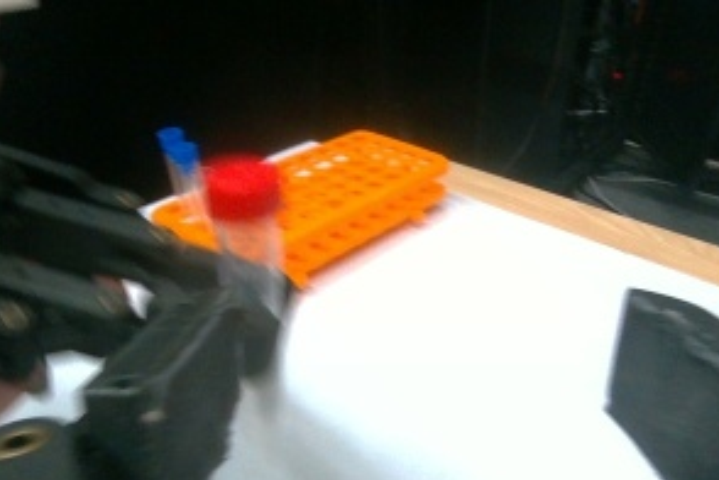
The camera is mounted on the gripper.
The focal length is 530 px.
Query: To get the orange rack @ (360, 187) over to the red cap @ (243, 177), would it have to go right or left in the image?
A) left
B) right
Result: A) left
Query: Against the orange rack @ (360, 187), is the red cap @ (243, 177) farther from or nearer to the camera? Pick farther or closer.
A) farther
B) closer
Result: B) closer
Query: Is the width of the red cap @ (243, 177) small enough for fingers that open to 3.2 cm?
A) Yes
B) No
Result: A) Yes
